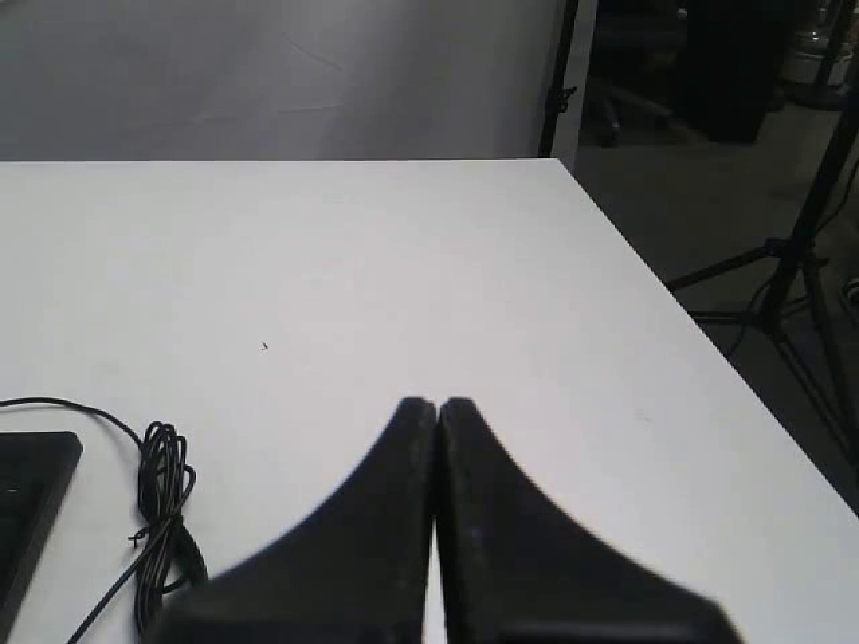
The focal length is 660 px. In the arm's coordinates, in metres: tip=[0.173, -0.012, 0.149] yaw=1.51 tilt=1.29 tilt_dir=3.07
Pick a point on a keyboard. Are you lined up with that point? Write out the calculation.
Keyboard: at (36, 462)
Spot straight below the gripper: below the picture
Offset right in the picture ≈ -0.168 m
Offset up in the picture ≈ 0.121 m
Picture right, in the arm's axes = (cos(yaw), sin(yaw)) = (cos(1.51), sin(1.51)) = (0.061, 0.998)
Picture up, in the arm's axes = (-sin(yaw), cos(yaw)) = (-0.998, 0.061)
Move = offset right * picture right + offset up * picture up = -0.168 * (0.061, 0.998) + 0.121 * (-0.998, 0.061) = (-0.131, -0.160) m
New position = tip + move = (0.173, -0.012) + (-0.131, -0.160) = (0.042, -0.172) m
Length of the move = sqrt((-0.131)^2 + (-0.160)^2) = 0.207 m
Lined up (within 0.02 m)? 0.207 >= 0.02, so no
